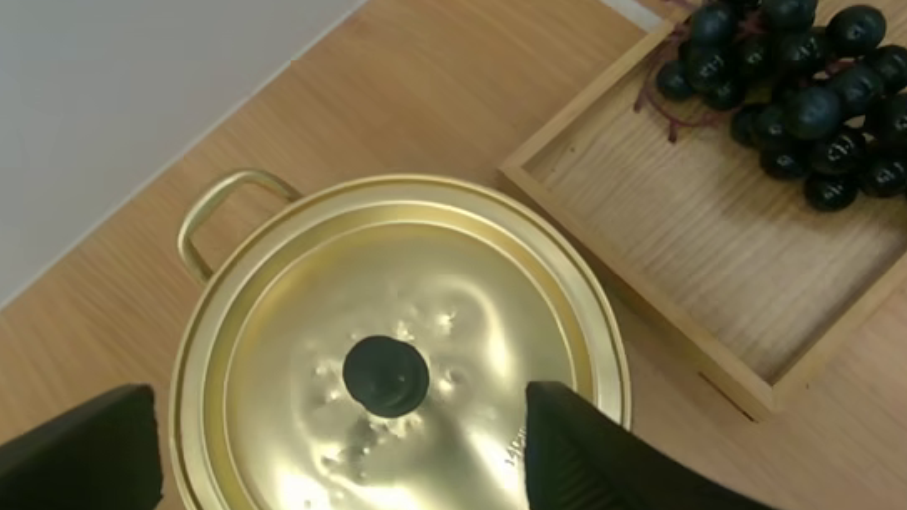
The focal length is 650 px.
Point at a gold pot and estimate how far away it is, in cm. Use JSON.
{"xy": [366, 343], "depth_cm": 21.8}
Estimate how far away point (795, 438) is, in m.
0.276
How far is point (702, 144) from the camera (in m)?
0.320
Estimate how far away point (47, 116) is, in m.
0.302
